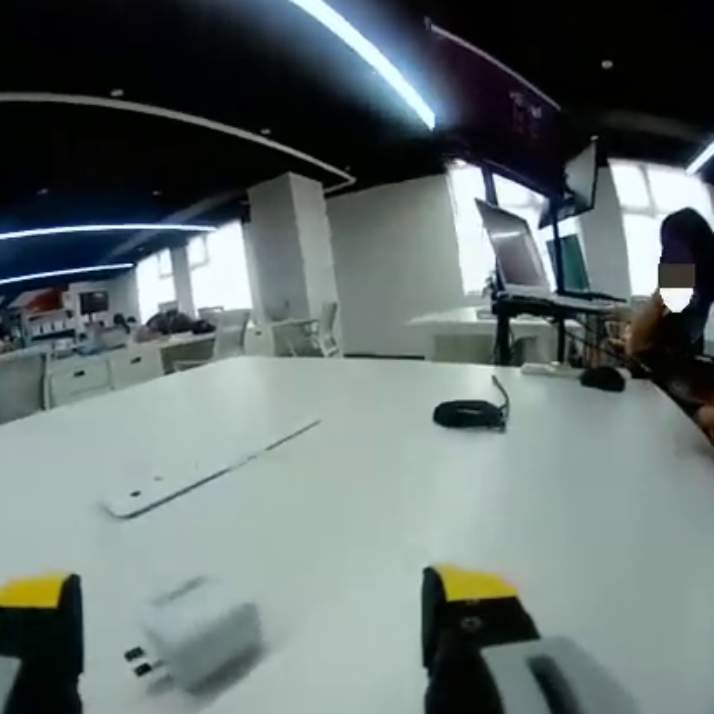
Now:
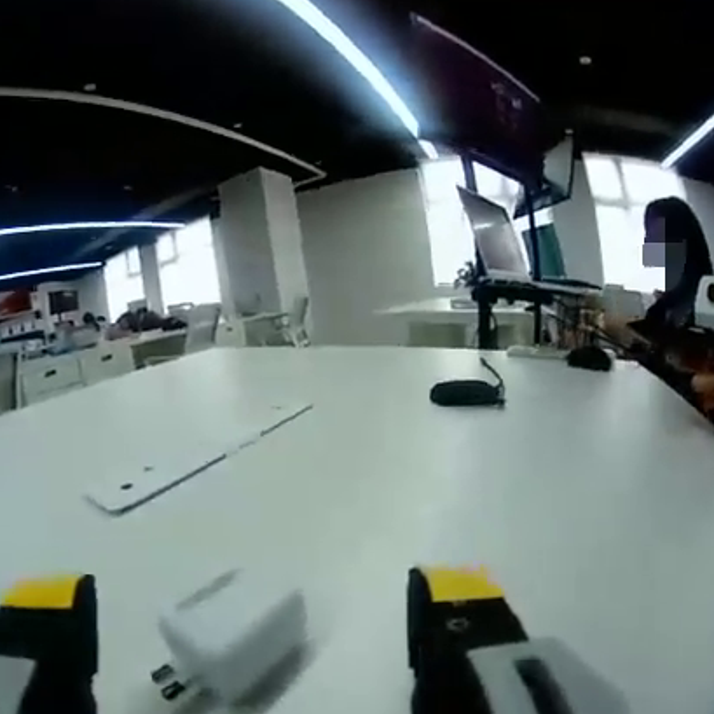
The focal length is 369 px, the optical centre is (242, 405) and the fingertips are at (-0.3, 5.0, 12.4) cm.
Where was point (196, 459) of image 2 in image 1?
[203, 470]
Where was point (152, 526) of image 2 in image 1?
[158, 532]
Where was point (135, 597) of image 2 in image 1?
[129, 595]
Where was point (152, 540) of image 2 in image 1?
[152, 545]
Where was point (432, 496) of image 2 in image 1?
[430, 517]
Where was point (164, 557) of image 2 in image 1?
[160, 561]
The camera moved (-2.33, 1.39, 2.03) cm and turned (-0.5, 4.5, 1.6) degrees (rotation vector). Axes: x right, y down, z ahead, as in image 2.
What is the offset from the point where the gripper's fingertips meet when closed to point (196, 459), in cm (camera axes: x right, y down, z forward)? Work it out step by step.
Match in image 1: (203, 470)
Lens distortion: small
Without the rotation = (203, 470) rotated by (0.5, -4.5, -1.6) degrees = (175, 469)
Parallax in x = 175 - 196 = -21 px
Pixels from centre = 175 - 242 = -67 px
Depth = (focal length × move right - pixels from centre × move ahead) / parallax = (369 × (-2.33) - (-67) × 2.03) / (-21) = (-859.77 - (-136.01)) / (-21) = -723.76 / (-21) = 34.5 cm
Right of the camera ≈ -4.4 cm
Down from the camera ≈ 5.2 cm
Offset = (right, down, depth) - fingertips = (-4.4, 5.2, 34.5) - (-0.3, 5.0, 12.4) = (-4.1, 0.2, 22.1) cm
If I closed now, would that point be between the fingertips? no
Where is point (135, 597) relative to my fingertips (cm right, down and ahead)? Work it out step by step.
Match in image 1: (129, 595)
Lens distortion: too large to triangulate
Depth by eye ≈ 17.7 cm
Right of the camera ≈ -5.9 cm
Down from the camera ≈ 10.6 cm
Offset = (right, down, depth) - fingertips = (-5.9, 10.6, 17.7) - (-0.3, 5.0, 12.4) = (-5.6, 5.6, 5.3) cm
If I closed now, would that point be between the fingertips? no
